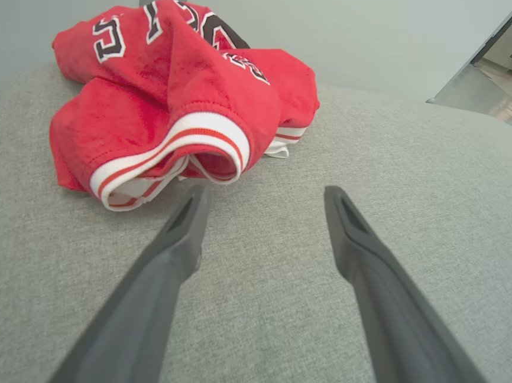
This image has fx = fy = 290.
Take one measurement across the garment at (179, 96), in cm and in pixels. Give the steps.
Real size ≈ 20.6 cm
Opposite edges: (51, 122), (311, 70)
Size in the image = √((311 - 51)² + (122 - 70)²) = 265 px
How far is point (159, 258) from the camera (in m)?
0.076
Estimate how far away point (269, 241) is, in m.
0.201
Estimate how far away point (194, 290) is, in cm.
16.4
